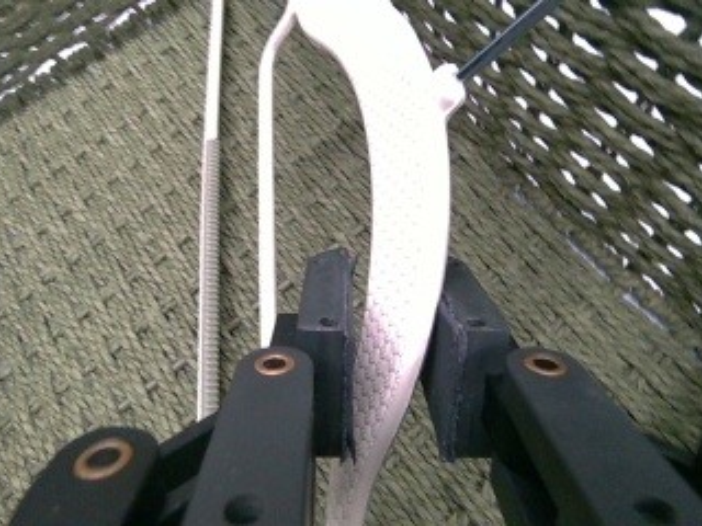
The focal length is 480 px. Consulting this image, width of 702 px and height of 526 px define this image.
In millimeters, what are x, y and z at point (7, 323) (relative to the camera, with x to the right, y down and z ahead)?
(-148, 26, 199)

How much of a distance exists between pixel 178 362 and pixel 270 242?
2.36 inches

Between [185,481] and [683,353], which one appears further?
[683,353]

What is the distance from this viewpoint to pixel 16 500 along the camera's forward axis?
172 mm

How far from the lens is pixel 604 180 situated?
0.152 meters

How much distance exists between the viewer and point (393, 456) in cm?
16.3

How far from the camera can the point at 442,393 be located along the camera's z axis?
0.082m

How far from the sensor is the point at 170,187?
0.214 meters

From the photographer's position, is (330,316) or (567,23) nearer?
(330,316)

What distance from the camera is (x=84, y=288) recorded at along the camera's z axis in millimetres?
200

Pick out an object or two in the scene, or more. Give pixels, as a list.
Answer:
- cream hanger (406, 220)

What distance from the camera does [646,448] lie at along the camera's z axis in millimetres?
55

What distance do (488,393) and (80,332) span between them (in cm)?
17.8

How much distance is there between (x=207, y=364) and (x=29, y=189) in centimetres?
13.4

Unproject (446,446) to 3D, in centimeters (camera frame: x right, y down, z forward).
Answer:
(1.6, 3.1, 8.0)

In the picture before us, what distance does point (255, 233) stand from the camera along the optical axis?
0.658 feet

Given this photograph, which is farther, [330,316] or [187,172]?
[187,172]

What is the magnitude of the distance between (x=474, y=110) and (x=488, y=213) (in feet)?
0.132
